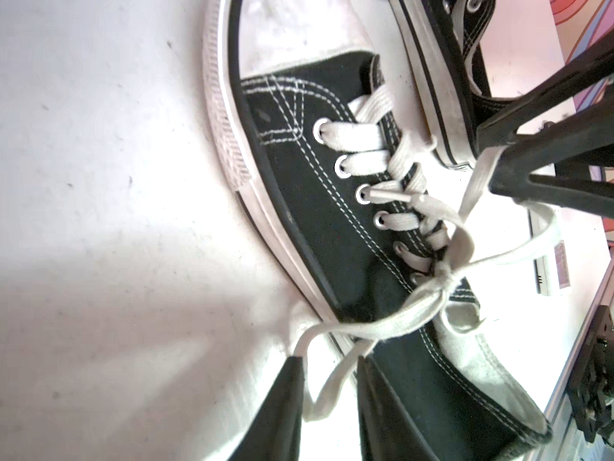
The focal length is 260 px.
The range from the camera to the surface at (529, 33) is 33.4cm.
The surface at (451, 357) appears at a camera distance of 13.5cm.
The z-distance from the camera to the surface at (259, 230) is 10.9cm.
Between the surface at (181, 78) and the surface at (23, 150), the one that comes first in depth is the surface at (23, 150).
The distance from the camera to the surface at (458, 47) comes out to 16.5cm.
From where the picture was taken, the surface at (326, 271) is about 11.1cm away.
